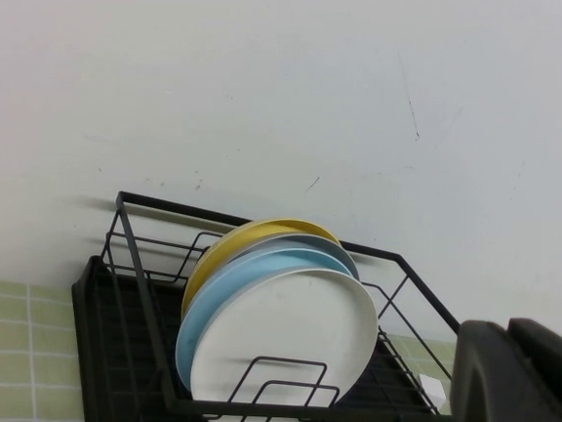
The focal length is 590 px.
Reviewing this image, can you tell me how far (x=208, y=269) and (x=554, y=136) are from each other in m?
0.556

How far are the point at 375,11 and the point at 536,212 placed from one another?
18.03 inches

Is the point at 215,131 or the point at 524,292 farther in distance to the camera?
the point at 524,292

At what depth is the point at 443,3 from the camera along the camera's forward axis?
26.72 inches

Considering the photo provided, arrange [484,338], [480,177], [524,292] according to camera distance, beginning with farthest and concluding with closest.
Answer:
[524,292] > [480,177] > [484,338]

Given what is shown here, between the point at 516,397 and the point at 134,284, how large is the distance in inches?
26.74

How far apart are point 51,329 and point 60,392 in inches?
3.50

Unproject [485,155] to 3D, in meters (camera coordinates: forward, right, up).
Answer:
(0.835, 0.286, 0.077)

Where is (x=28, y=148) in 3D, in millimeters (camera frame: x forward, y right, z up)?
(633, -270, 66)

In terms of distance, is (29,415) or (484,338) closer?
(484,338)

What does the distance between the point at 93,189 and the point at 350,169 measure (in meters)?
0.327

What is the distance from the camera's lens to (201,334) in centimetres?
54.7

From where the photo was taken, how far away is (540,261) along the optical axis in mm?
1003

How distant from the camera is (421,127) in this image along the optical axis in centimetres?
77.4

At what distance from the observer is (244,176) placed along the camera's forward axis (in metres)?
0.741

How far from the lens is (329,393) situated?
626 mm

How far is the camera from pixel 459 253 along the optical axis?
935 millimetres

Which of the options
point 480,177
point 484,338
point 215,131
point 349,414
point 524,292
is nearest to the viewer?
point 484,338

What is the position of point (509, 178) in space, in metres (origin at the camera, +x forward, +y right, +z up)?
(0.874, 0.335, 0.048)

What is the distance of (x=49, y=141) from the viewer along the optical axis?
635mm

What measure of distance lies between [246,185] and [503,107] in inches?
14.12

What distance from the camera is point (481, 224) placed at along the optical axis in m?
0.910

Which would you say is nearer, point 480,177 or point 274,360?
point 274,360
